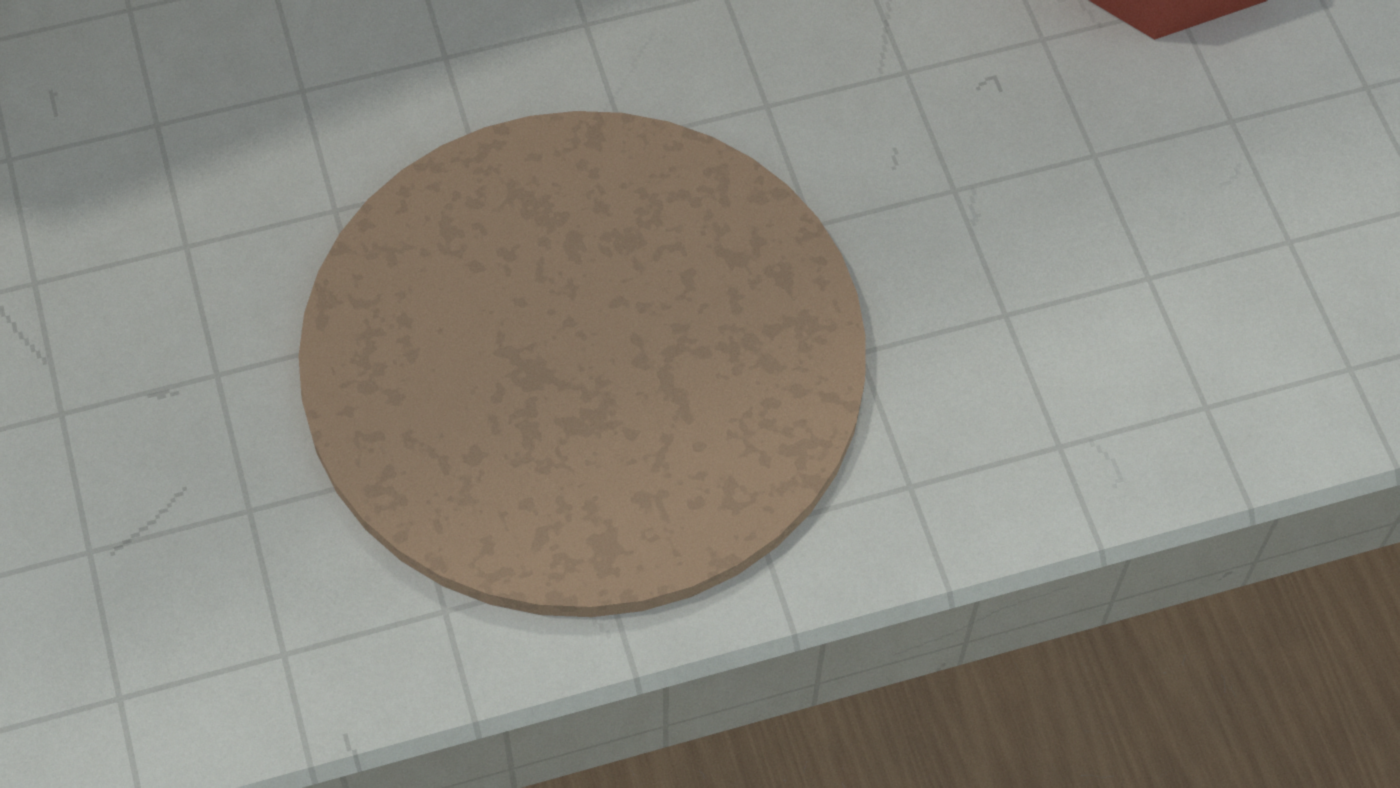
[INFO] gripper opening for the coaster at (582, 363) (millimeters): 89
